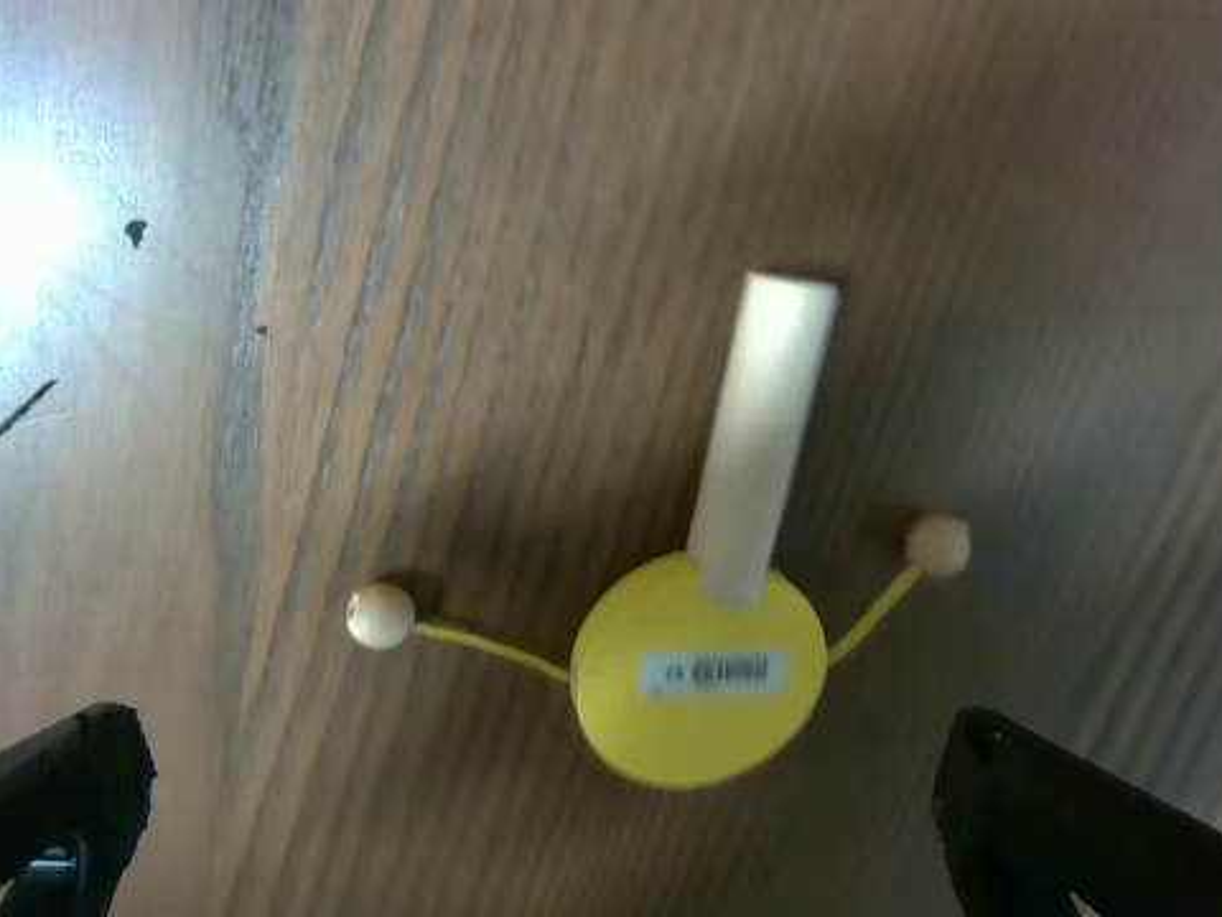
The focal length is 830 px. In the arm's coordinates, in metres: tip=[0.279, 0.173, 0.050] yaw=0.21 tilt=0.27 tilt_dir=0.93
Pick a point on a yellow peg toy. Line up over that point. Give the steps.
Yellow peg toy: at (701, 668)
Going straight down, the gripper lands at: (458, 553)
Error right in the picture ≈ 0.044 m
Error up in the picture ≈ -0.023 m
Picture right, in the arm's axes = (cos(yaw), sin(yaw)) = (cos(0.21), sin(0.21)) = (0.978, 0.208)
Picture up, in the arm's axes = (-sin(yaw), cos(yaw)) = (-0.208, 0.978)
Move = error right · picture right + error up · picture up = 0.044 · (0.978, 0.208) + (-0.023) · (-0.208, 0.978) = (0.048, -0.013) m
Target = tip + move = (0.279, 0.173) + (0.048, -0.013) = (0.327, 0.160) m
Distance to move = √(0.048² + (-0.013)²) = 0.050 m
Lined up before moving (within 0.02 m)? 0.050 ≥ 0.02, so no
